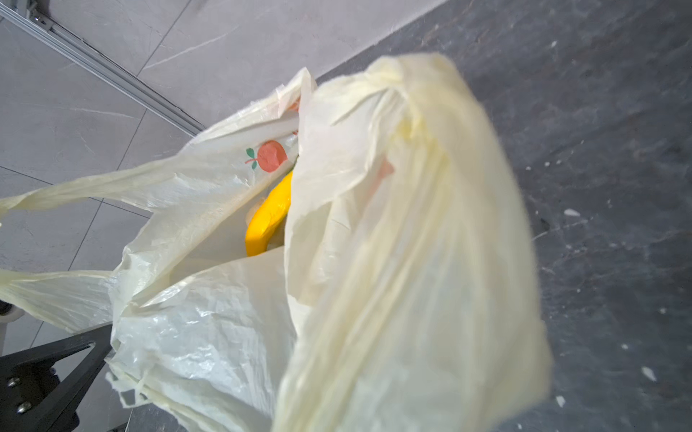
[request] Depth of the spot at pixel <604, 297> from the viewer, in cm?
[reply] 17.2 cm
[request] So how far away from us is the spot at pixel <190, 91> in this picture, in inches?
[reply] 25.1 in
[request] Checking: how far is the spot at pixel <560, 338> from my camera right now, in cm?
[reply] 17.8 cm
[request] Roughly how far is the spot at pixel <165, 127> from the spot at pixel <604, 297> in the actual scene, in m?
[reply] 0.900 m
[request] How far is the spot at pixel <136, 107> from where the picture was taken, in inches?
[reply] 25.4 in
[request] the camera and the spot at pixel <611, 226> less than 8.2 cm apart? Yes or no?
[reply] No
